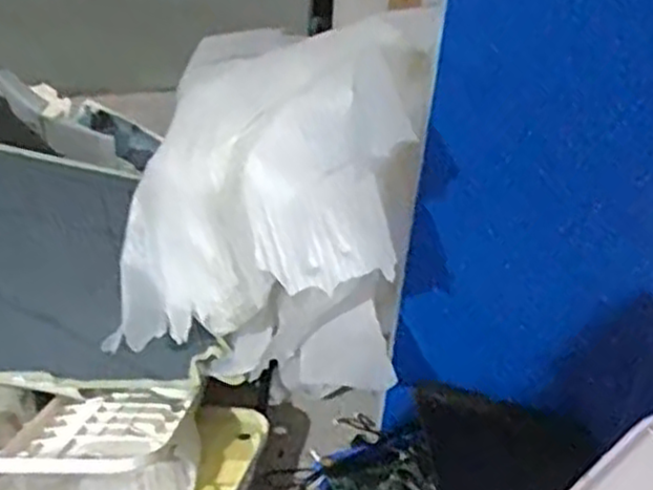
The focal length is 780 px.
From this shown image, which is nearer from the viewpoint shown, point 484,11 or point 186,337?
point 484,11

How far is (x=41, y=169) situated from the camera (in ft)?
3.79

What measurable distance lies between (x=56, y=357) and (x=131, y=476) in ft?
0.75

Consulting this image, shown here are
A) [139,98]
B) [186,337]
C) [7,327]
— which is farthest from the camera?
[139,98]

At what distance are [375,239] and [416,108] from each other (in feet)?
0.68

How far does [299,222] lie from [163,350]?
329 mm

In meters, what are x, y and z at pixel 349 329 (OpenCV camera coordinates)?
(0.030, 0.114, 1.051)

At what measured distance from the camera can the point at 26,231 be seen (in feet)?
3.77

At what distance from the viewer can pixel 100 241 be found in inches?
46.98

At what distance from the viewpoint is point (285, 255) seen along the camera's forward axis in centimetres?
86.8

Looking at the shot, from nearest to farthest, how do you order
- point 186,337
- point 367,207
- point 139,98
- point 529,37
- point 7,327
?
point 367,207
point 529,37
point 186,337
point 7,327
point 139,98

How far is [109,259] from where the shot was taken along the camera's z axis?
1.20 meters

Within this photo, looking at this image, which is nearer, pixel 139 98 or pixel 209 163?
pixel 209 163

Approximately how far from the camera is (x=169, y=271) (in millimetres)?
1007

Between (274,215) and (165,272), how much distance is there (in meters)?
0.23

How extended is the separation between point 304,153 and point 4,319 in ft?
1.95

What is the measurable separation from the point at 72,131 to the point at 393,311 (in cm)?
59.0

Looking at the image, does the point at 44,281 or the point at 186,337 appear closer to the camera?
the point at 186,337

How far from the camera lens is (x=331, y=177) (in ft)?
2.68

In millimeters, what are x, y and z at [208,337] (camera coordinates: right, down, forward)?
(-164, 128, 1089)

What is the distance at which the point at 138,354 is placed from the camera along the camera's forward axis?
41.13 inches

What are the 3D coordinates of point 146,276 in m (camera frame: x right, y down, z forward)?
(-0.239, 0.042, 1.043)

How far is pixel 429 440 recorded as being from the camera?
1221mm
